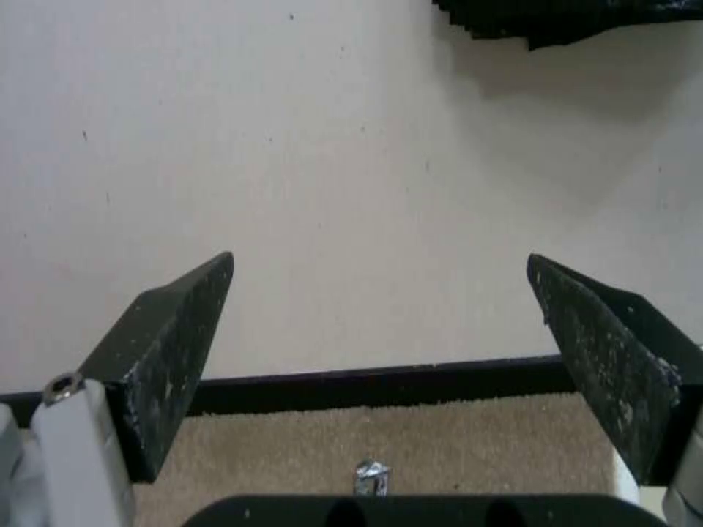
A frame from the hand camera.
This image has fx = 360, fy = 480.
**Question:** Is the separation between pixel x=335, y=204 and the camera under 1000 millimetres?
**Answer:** Yes.

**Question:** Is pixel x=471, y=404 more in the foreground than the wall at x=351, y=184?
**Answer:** No.

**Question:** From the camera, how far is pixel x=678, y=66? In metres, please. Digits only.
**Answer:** 0.368

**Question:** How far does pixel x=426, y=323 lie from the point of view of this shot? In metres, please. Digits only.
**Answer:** 0.484

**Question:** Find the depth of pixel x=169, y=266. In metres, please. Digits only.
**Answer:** 0.442

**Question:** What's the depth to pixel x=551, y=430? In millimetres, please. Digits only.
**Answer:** 490

